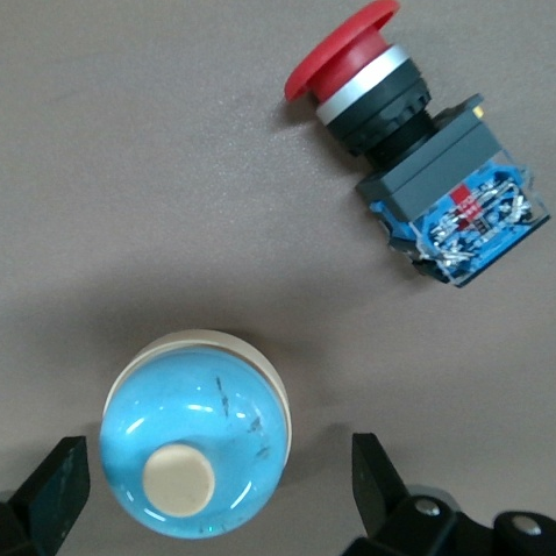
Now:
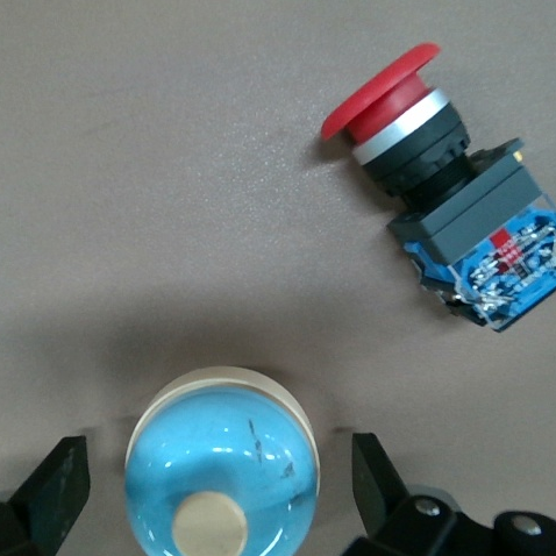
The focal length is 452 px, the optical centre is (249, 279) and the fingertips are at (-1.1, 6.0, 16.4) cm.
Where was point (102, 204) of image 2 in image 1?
[73, 172]
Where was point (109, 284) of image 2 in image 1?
[83, 251]
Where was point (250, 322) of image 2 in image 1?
[222, 287]
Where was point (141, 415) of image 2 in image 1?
[115, 379]
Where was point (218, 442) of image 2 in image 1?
[187, 399]
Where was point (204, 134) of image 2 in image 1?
[171, 99]
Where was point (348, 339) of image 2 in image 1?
[320, 301]
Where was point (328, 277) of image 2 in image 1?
[298, 240]
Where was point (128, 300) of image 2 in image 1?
[103, 267]
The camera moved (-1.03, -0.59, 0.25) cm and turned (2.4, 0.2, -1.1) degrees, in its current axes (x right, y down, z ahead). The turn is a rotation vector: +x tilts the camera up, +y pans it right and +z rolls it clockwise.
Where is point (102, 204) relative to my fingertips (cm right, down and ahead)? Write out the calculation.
Same point in image 1: (73, 172)
Lens distortion: small
Without the rotation = (73, 172) rotated by (-2.4, -0.2, 1.1) degrees = (75, 188)
Disparity in x = 75 - 102 = -27 px
Pixels from centre = 75 - 249 = -174 px
Depth = (focal length * move right - pixels from centre * move ahead) / disparity = (452 * (-1.03) - (-174) * 0.25) / (-27) = (-465.56 - (-43.5)) / (-27) = -422.06 / (-27) = 15.6 cm
Right of the camera = (x - centre x) * depth / focal length = (102 - 249) * 15.6 / 452 = -5.1 cm
Down from the camera = (y - centre y) * depth / focal length = (204 - 279) * 15.6 / 452 = -2.6 cm
Offset = (right, down, depth) - fingertips = (-5.1, -2.6, 15.6) - (-1.1, 6.0, 16.4) = (-4.0, -8.6, -0.8) cm
Between the fingers? no
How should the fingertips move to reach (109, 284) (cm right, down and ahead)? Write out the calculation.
Same point in image 1: (83, 251)
Lens distortion: small
Without the rotation = (83, 251) rotated by (-2.4, -0.2, 1.1) degrees = (82, 267)
Disparity in x = 82 - 109 = -27 px
Pixels from centre = 82 - 249 = -167 px
Depth = (focal length * move right - pixels from centre * move ahead) / disparity = (452 * (-1.03) - (-167) * 0.25) / (-27) = (-465.56 - (-41.75)) / (-27) = -423.81 / (-27) = 15.7 cm
Right of the camera = (x - centre x) * depth / focal length = (109 - 249) * 15.7 / 452 = -4.9 cm
Down from the camera = (y - centre y) * depth / focal length = (284 - 279) * 15.7 / 452 = 0.2 cm
Offset = (right, down, depth) - fingertips = (-4.9, 0.2, 15.7) - (-1.1, 6.0, 16.4) = (-3.8, -5.8, -0.7) cm
Between the fingers? no
